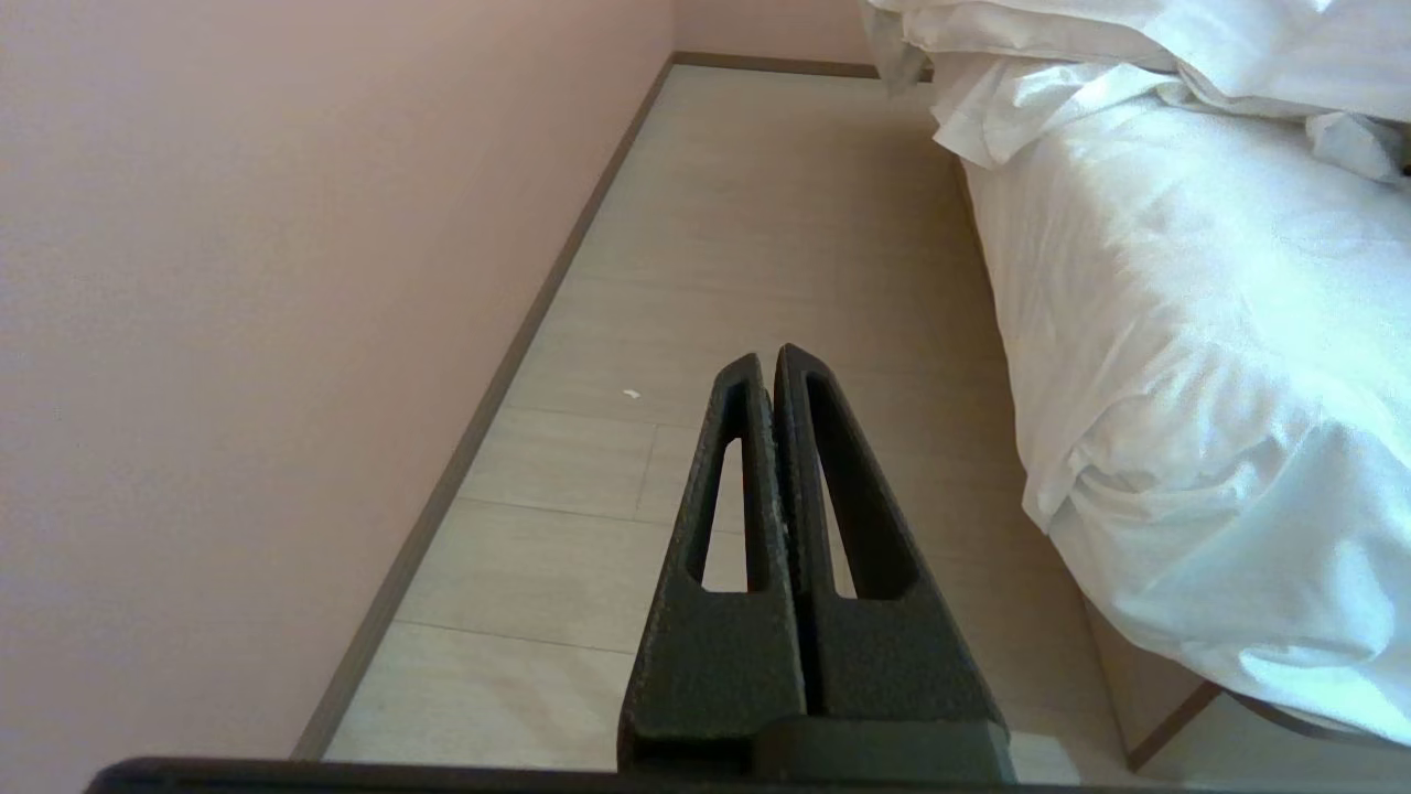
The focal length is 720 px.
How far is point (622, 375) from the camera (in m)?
1.177
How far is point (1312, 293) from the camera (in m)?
0.448
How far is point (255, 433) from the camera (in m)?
0.603
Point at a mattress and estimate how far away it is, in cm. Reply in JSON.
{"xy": [1197, 255], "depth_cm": 49.3}
